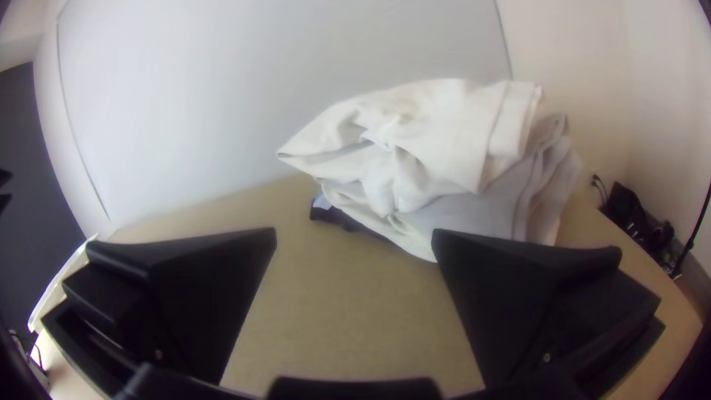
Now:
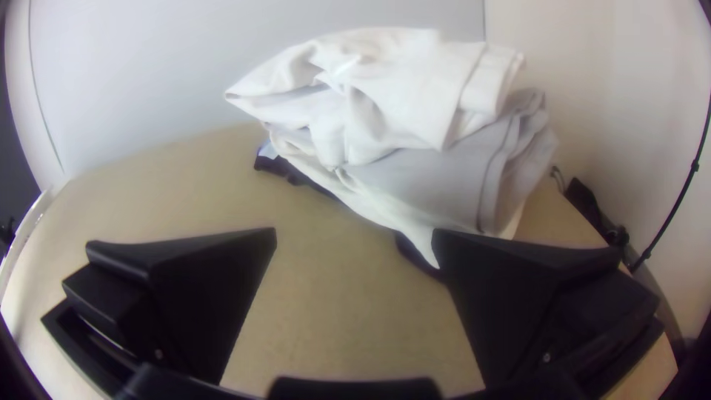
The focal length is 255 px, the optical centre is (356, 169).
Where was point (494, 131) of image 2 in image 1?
[521, 168]
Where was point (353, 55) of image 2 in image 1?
[393, 116]
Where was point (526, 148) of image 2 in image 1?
[550, 179]
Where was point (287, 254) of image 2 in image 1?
[348, 294]
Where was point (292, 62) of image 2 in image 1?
[339, 124]
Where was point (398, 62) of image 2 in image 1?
[433, 117]
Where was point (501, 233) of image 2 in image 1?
hidden
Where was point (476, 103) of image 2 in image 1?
[502, 148]
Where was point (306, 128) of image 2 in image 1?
[358, 182]
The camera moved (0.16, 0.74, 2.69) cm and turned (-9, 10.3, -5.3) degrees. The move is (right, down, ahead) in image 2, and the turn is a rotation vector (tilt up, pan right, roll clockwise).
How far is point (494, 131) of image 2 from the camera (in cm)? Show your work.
Same point in image 1: (521, 168)
Lens distortion: too large to triangulate
Depth ≈ 13.2 cm
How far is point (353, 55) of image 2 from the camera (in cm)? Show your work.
Same point in image 1: (393, 116)
Lens distortion: too large to triangulate
Depth ≈ 16.8 cm
